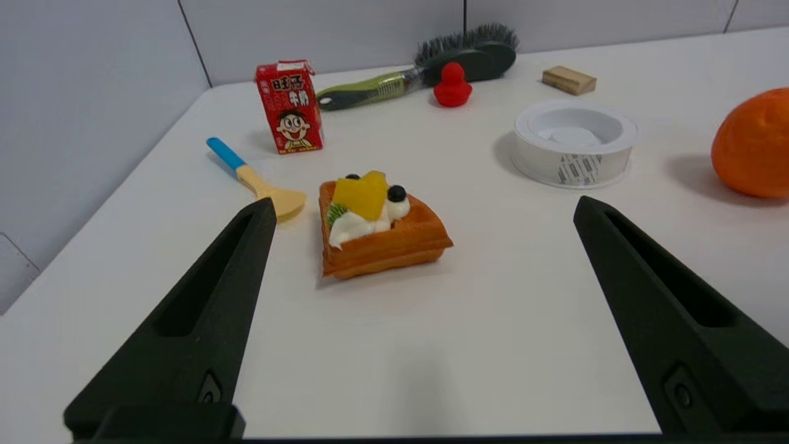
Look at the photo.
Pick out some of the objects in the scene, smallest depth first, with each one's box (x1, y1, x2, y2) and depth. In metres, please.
- waffle with fruit toppings: [319, 181, 453, 279]; 0.256 m
- orange fruit: [711, 88, 789, 198]; 0.276 m
- blue and yellow spatula: [206, 138, 306, 219]; 0.334 m
- white round container: [512, 99, 637, 189]; 0.353 m
- red drink carton: [255, 60, 323, 154]; 0.382 m
- red rubber duck: [433, 62, 473, 107]; 0.468 m
- small wooden block: [542, 66, 597, 96]; 0.491 m
- green brush: [317, 23, 518, 110]; 0.514 m

